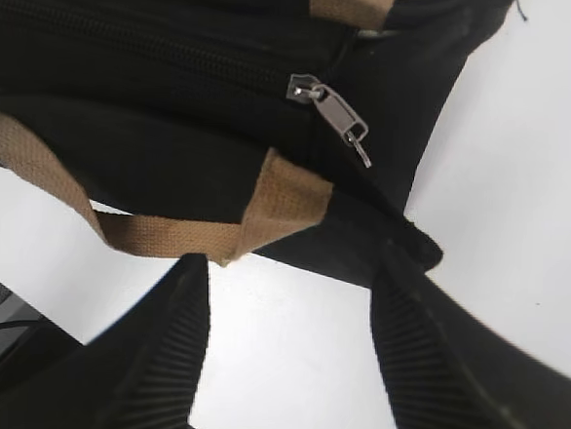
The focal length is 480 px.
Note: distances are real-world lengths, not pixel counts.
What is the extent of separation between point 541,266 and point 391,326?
274 mm

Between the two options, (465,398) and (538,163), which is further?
(538,163)

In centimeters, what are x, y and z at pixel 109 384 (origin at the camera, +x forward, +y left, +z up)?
(6.8, 2.4, -2.3)

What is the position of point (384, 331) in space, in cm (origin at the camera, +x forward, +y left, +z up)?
(10.9, -2.2, -2.6)

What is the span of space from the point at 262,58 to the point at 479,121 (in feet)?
0.807

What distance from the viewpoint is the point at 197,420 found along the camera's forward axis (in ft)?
1.266

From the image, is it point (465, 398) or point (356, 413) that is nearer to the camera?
point (465, 398)

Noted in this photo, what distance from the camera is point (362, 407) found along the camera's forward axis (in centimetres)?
36.4

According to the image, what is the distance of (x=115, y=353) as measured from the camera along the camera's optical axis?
0.077 m

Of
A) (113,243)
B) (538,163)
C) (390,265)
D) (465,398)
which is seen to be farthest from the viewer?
(538,163)

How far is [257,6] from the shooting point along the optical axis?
124 millimetres

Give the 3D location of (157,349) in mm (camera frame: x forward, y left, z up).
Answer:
(81, 21, -22)

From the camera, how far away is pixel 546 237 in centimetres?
32.8

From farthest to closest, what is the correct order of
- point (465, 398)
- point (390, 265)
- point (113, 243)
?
point (113, 243) → point (390, 265) → point (465, 398)

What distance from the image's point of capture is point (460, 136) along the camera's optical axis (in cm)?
32.7

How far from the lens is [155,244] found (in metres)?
0.243

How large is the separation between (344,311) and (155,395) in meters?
0.288

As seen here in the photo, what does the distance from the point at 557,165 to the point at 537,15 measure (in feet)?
0.334

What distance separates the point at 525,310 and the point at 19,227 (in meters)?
0.369

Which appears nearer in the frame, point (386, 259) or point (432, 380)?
point (432, 380)

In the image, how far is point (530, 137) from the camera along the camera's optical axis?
0.321 meters

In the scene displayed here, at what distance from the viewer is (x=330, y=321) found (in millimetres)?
360

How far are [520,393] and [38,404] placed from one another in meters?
0.063
